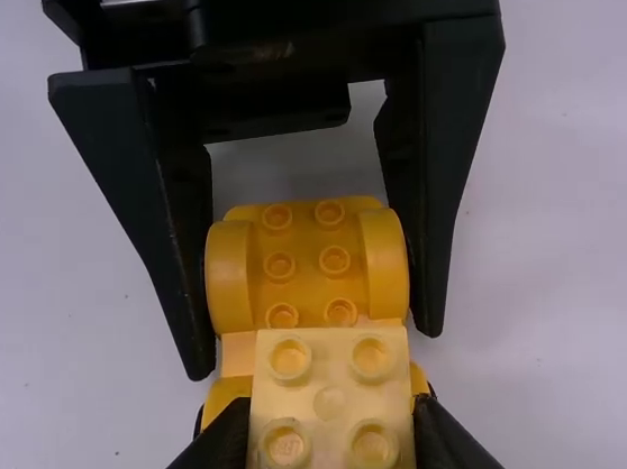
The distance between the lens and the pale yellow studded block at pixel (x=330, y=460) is eight centimetres.
